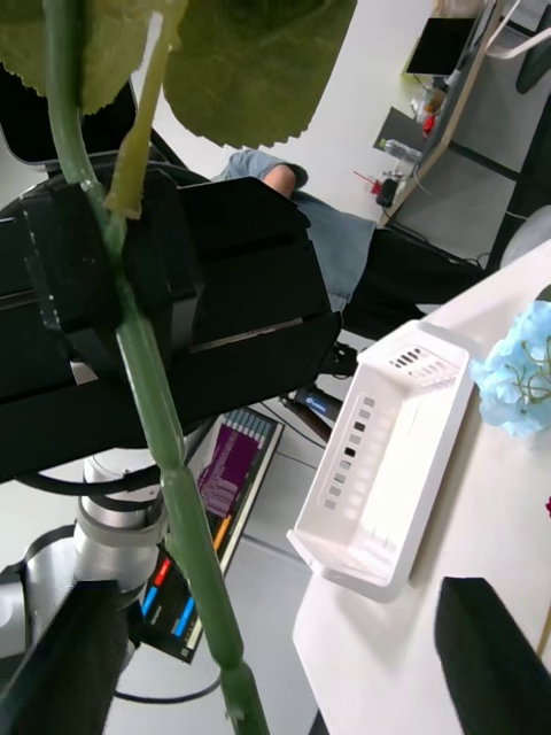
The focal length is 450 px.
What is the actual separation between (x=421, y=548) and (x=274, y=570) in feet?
6.157

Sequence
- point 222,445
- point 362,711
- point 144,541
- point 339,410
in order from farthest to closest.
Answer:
point 222,445 > point 339,410 > point 362,711 > point 144,541

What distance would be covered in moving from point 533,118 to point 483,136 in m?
0.333

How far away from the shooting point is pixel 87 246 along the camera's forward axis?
0.061 m

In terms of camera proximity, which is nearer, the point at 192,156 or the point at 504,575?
the point at 504,575

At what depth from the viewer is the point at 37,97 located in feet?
0.445

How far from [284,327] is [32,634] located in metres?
0.392

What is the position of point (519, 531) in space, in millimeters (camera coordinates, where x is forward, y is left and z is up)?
(426, -238, -154)

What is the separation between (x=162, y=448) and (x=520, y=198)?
9.912ft

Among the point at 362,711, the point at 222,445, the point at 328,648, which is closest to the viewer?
the point at 362,711

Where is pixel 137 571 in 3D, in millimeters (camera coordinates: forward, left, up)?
(372, 110, -168)

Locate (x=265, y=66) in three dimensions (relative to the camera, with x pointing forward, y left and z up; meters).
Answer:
(0.076, 0.001, 0.052)

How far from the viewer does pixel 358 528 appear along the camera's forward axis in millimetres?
785

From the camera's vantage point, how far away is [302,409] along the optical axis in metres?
1.237

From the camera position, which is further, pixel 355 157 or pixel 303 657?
pixel 355 157

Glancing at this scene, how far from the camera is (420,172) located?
1.988m

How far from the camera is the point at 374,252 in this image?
139.5 centimetres

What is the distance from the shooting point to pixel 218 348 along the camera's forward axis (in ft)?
0.416

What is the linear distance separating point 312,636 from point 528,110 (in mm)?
3123

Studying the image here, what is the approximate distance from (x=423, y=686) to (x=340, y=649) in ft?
0.797

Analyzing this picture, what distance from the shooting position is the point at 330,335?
13.3cm

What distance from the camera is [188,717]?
2.178 meters
